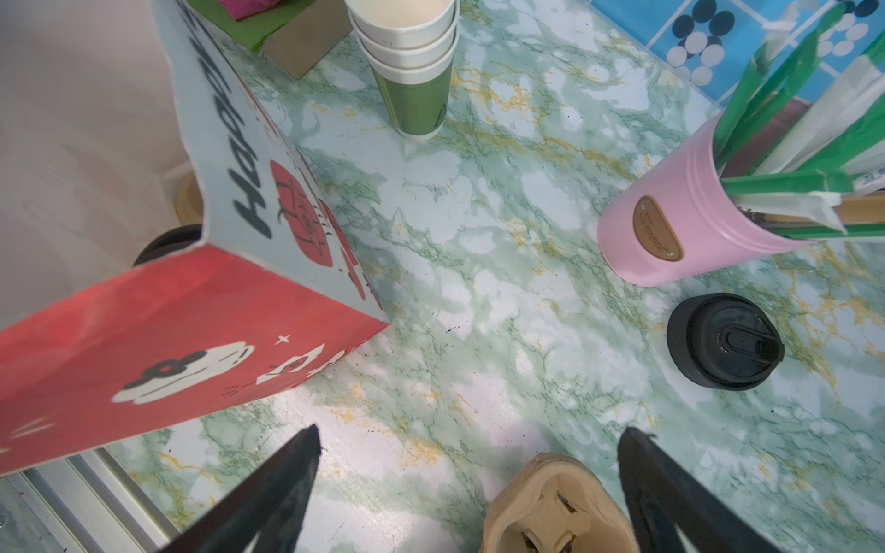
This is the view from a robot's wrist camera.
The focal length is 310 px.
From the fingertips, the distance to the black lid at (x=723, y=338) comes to 33.0 centimeters.
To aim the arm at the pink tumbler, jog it 17.0 centimeters to the right and 0.3 centimeters up.
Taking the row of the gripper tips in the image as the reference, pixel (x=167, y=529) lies below it.
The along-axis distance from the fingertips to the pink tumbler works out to 17.3 centimeters.
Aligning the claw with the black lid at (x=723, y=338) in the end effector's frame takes 25.6 centimeters to the right and 10.3 centimeters down.
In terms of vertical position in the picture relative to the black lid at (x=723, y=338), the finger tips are further down.
